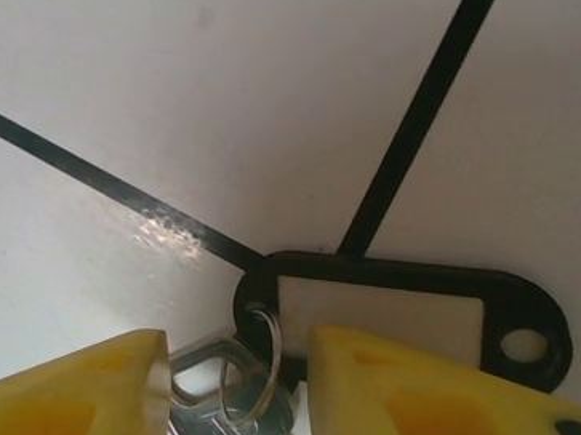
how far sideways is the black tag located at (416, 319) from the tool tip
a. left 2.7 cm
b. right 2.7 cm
b
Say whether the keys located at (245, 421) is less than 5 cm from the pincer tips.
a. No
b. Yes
b
